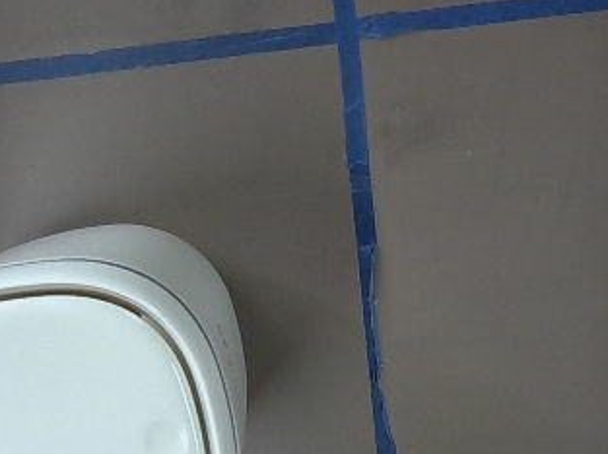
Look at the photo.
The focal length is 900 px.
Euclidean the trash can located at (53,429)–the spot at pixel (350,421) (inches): 7.2
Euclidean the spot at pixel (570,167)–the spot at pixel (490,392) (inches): 4.7
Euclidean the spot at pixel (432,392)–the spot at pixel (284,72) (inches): 6.9
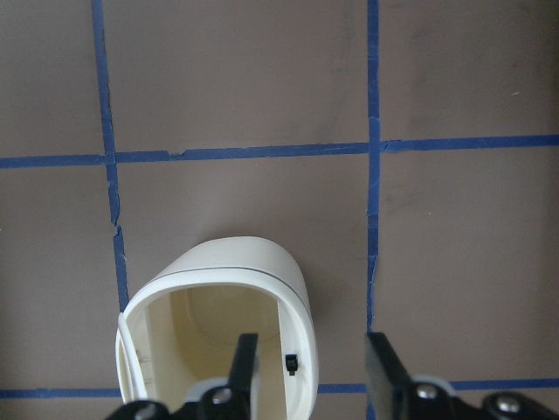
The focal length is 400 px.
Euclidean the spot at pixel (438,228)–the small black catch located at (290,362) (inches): 7.9
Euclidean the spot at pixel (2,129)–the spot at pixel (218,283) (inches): 10.8
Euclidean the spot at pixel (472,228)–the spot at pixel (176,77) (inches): 12.1
